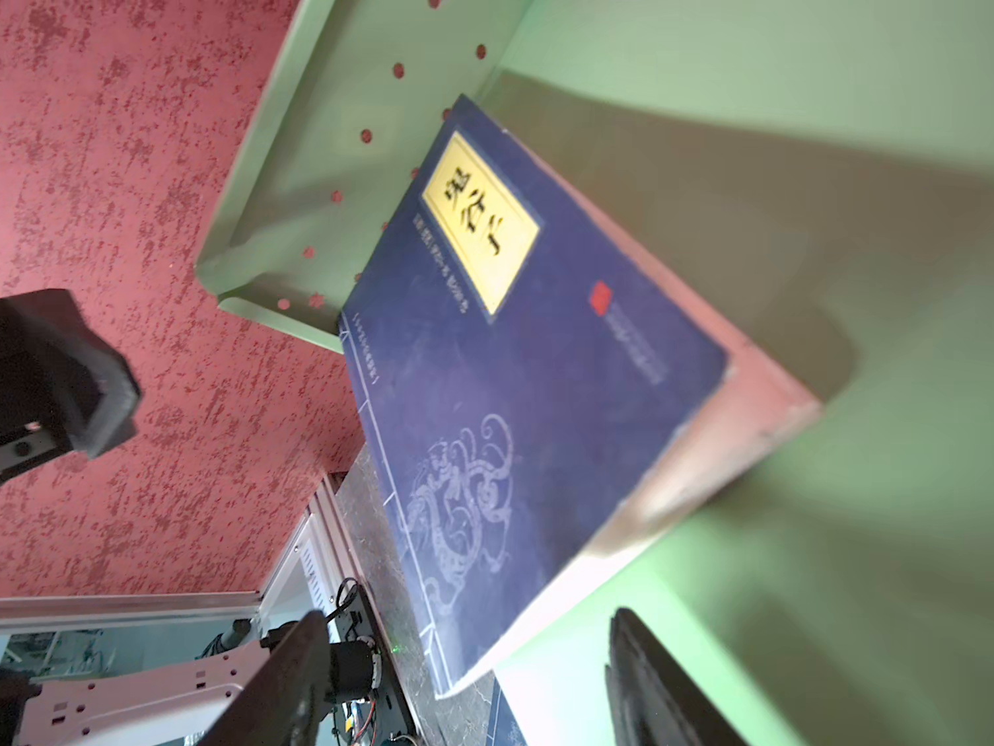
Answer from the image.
Left or right: where is the book @ (567, 400) relative to the jaws?
Answer: right
lateral offset of the yellow title label @ (487, 224) from the gripper fingers? Give it in cm. Round it.
Answer: right by 1 centimeter
In camera terms, does the TCP go up or down to point at the book @ (567, 400)?
Answer: up
